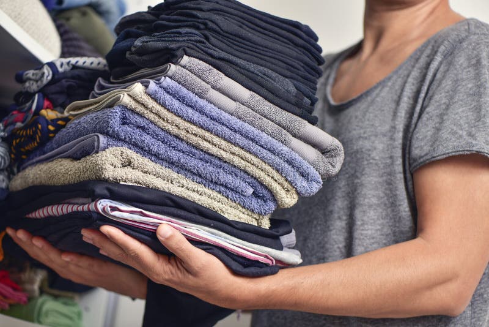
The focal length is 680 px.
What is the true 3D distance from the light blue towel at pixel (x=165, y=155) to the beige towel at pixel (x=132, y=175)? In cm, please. 4.5 centimeters
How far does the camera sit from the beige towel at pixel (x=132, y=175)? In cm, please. 70.0 centimeters
